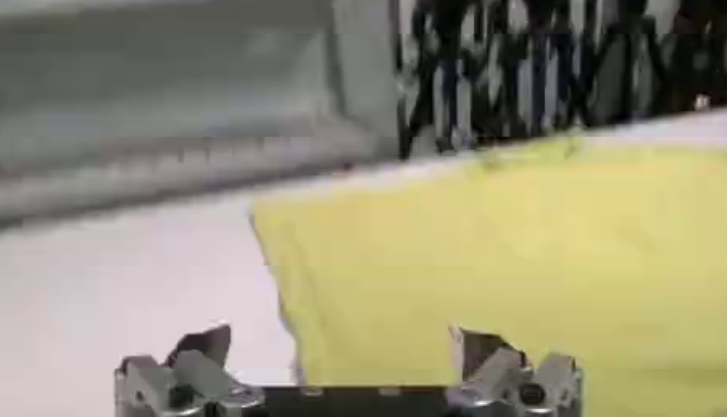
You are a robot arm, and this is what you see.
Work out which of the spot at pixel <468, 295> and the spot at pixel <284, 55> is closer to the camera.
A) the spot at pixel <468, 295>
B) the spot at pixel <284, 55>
A
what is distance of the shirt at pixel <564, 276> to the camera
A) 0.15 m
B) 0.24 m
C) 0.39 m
C
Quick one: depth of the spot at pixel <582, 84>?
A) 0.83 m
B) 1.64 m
B
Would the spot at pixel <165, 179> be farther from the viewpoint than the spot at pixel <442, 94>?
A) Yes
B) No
B
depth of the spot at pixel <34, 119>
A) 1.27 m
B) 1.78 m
A
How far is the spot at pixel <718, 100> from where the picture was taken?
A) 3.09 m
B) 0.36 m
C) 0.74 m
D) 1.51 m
D
